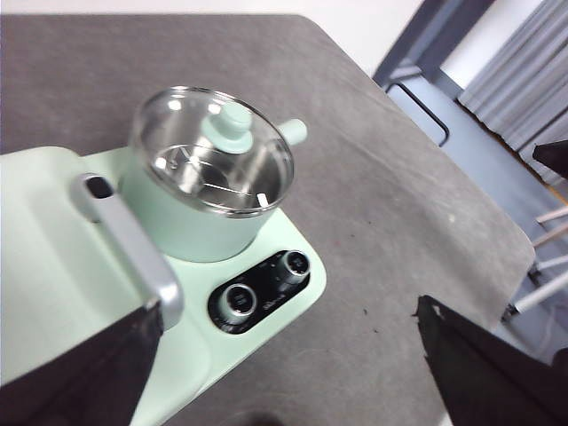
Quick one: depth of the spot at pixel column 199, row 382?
About 12.1in
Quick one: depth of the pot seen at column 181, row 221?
About 13.8in
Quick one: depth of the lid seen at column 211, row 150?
About 15.2in
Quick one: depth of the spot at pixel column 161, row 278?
About 11.8in
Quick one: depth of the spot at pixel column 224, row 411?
About 15.3in
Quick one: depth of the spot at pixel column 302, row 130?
About 20.1in
